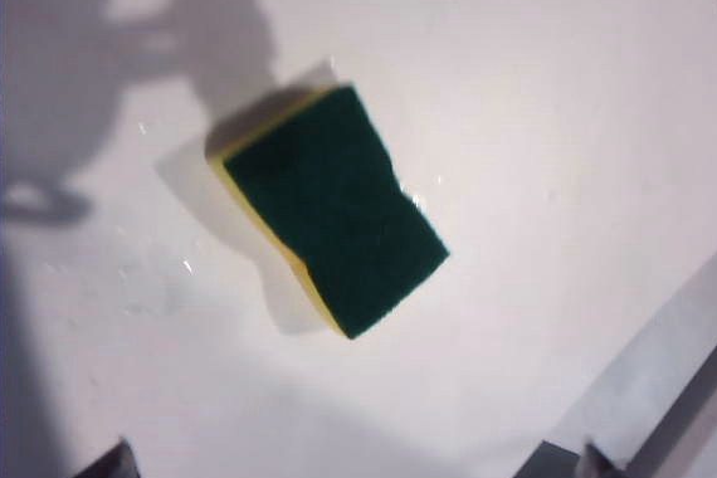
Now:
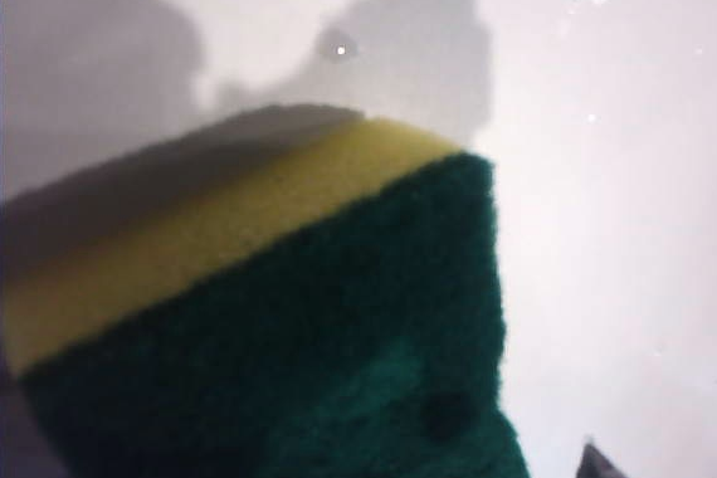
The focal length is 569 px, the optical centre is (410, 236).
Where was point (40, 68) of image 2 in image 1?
[227, 72]
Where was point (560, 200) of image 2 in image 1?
[421, 105]
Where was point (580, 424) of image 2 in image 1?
[476, 225]
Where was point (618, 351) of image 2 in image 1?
[486, 184]
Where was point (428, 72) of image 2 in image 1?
[344, 59]
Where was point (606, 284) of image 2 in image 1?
[464, 147]
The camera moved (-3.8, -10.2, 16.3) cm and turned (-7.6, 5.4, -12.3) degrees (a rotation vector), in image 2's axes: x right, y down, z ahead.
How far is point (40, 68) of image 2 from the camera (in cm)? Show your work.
In image 1: (227, 72)
Lens distortion: small
With the camera's turn undone = (227, 72) rotated by (7.6, -5.4, 12.3) degrees = (206, -66)
Parallax in x = 206 - 40 = 166 px
Pixels from centre = 206 - 410 = -204 px
Depth = (focal length * move right - pixels from centre * move ahead) / parallax = (569 * (-3.8) - (-204) * 16.3) / 166 = (-2162.2 - (-3325.2)) / 166 = 1163 / 166 = 7.0 cm
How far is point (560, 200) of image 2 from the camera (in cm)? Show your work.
In image 1: (421, 105)
Lens distortion: small
With the camera's turn undone = (421, 105) rotated by (7.6, -5.4, 12.3) degrees = (404, 23)
Parallax in y = 23 - 200 = -177 px
Pixels from centre = 23 - 236 = -213 px
Depth = (focal length * move down - pixels from centre * move ahead) / parallax = (569 * (-10.2) - (-213) * 16.3) / (-177) = (-5803.8 - (-3471.9)) / (-177) = -2331.9 / (-177) = 13.2 cm
